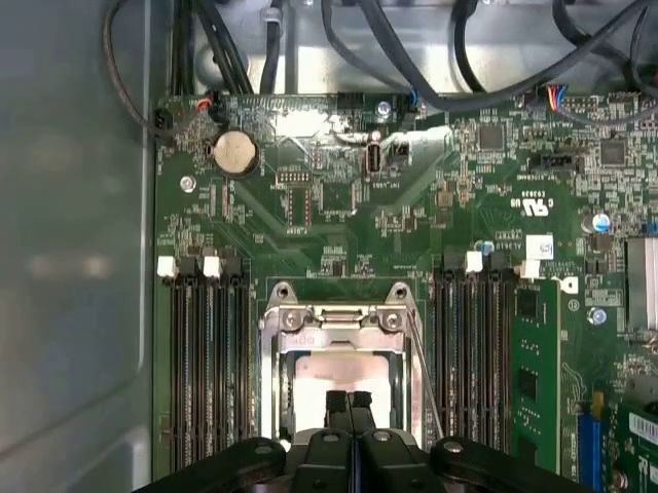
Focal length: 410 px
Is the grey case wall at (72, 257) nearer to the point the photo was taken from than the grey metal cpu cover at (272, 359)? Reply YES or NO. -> YES
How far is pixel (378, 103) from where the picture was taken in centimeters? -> Around 19.6 centimeters
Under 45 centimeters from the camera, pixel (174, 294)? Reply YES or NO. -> YES
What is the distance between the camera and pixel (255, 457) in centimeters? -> Around 10.5 centimeters
